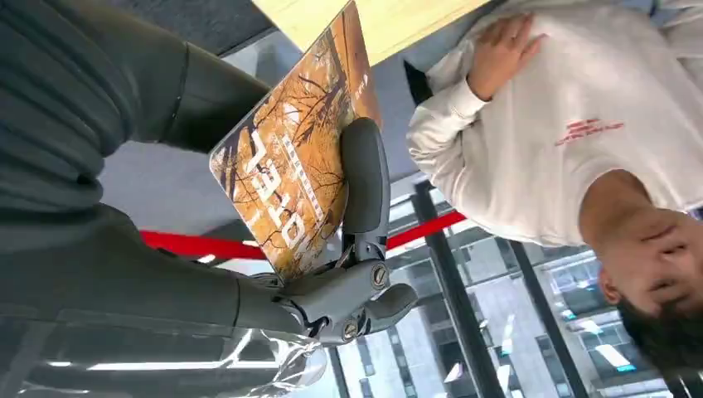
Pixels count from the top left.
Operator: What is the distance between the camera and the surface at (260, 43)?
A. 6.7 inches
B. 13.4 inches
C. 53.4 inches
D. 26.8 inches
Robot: C. 53.4 inches
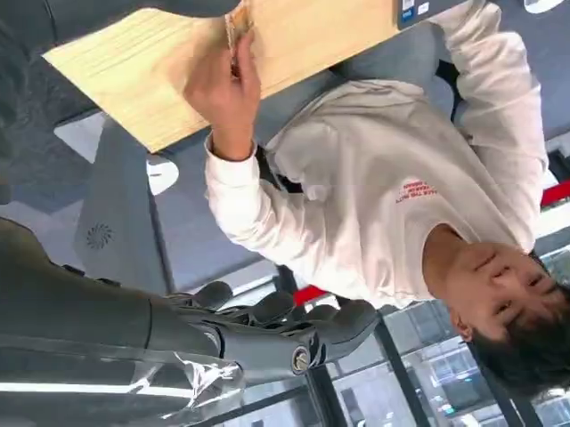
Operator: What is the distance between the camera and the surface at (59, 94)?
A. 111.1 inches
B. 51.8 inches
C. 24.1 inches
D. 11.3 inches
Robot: B. 51.8 inches
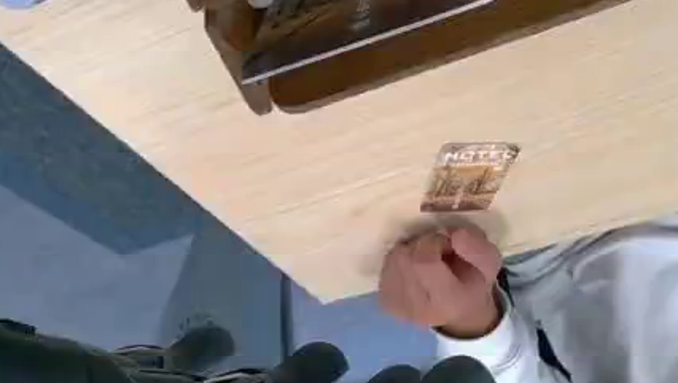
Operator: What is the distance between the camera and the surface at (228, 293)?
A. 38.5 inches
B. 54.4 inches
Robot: B. 54.4 inches
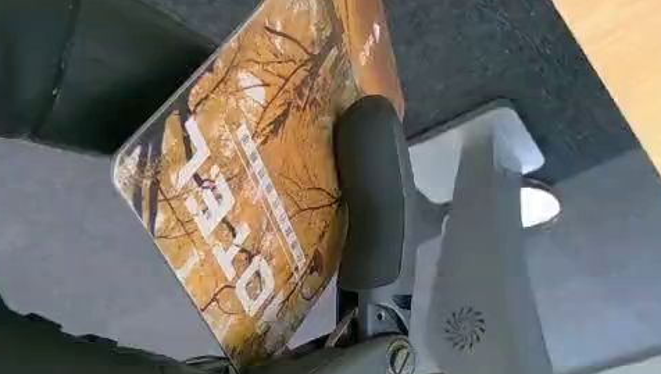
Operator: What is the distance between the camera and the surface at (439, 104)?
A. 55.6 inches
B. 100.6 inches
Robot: A. 55.6 inches
